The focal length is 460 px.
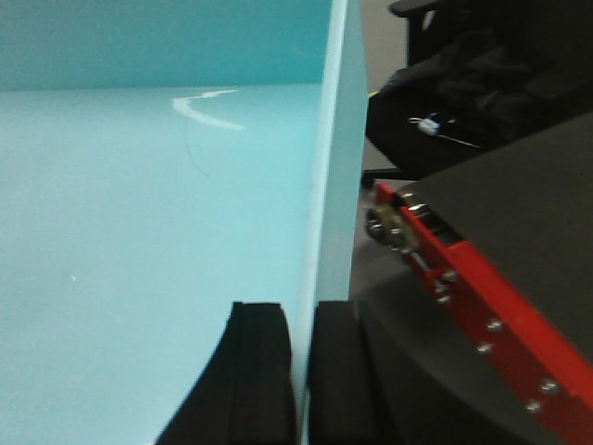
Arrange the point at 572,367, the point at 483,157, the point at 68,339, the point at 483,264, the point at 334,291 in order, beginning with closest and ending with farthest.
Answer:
the point at 334,291 → the point at 68,339 → the point at 572,367 → the point at 483,264 → the point at 483,157

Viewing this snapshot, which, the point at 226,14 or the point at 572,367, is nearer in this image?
the point at 226,14

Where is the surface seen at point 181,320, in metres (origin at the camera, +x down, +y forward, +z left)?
(0.056, 0.229, 0.057)

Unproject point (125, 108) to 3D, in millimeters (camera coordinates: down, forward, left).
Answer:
(-57, 265, 98)

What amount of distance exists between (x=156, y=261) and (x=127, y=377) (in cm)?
5.7

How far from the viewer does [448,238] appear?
61.2 cm

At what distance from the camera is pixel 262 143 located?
0.822ft

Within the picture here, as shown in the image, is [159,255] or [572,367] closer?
[159,255]

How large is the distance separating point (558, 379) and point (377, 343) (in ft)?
1.488

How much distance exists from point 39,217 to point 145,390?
4.35 inches

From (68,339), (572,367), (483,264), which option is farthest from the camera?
(483,264)

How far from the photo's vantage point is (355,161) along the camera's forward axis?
207mm

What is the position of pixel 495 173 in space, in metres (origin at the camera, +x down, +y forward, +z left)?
(-0.052, 0.710, -0.307)

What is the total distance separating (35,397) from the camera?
0.218m

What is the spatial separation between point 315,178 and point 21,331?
18.3 cm

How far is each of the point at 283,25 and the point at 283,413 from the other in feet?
0.721

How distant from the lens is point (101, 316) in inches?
9.09

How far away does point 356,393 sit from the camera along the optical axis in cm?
8.0

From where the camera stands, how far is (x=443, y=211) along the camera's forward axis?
64.9 cm

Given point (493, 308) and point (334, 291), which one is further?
point (493, 308)

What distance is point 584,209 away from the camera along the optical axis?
2.111 feet

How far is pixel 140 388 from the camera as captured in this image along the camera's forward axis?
21.5 cm

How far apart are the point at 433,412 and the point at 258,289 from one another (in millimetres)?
168
